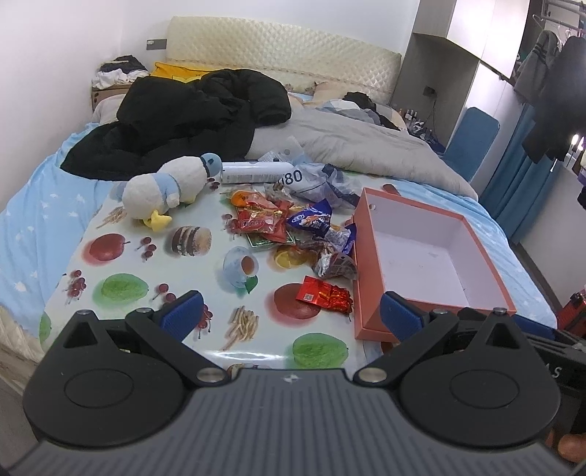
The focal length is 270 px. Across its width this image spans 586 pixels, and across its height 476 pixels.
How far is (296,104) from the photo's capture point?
4.178 ft

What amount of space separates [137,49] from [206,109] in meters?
1.66

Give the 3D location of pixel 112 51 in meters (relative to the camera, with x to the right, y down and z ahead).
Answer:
(-1.402, -1.398, 1.441)

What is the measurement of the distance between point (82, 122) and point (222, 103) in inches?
51.60

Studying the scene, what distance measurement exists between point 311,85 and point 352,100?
0.44 m

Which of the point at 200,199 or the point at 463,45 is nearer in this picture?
the point at 200,199

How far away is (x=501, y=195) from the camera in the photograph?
201.9 cm

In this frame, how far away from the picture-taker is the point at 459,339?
0.08 metres

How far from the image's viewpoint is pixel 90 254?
452 millimetres

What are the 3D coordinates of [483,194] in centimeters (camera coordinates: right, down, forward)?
(189.1, -36.7, 223.0)

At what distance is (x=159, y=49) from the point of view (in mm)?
1613

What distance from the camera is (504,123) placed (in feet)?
5.72

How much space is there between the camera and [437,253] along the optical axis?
684mm

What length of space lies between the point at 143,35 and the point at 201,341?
7.534ft

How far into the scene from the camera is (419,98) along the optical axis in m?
2.00

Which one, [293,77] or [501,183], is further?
[501,183]

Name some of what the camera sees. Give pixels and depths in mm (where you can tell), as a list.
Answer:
- small red packet (324,295): 500 mm
- white tube (256,172): 742 mm
- black jacket (190,114): 733 mm
- crumpled clear bag (319,181)
- open orange box (370,264): 468 mm
- plush duck (169,189): 539 mm

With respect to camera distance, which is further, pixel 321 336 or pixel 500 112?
pixel 500 112
